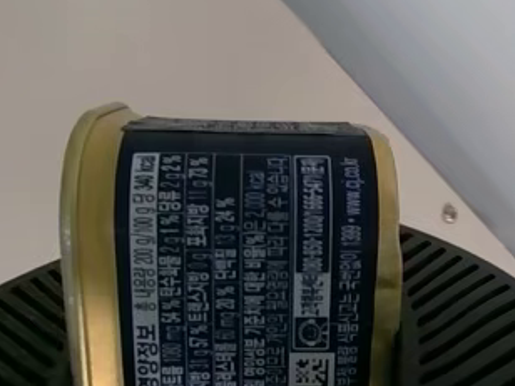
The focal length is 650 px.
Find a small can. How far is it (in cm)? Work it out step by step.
Location: (233, 256)
Endpoints: (74, 374), (388, 358)
Size in pixels = √((388 - 74)² + (374 - 358)²) = 314 px
Actual size ≈ 4.7 cm
Depth = focal length · actual size / size in pixels = 650 · 4.7 / 314 = 9.7 cm
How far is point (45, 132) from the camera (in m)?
0.279
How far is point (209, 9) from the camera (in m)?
0.334
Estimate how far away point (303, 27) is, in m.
0.379
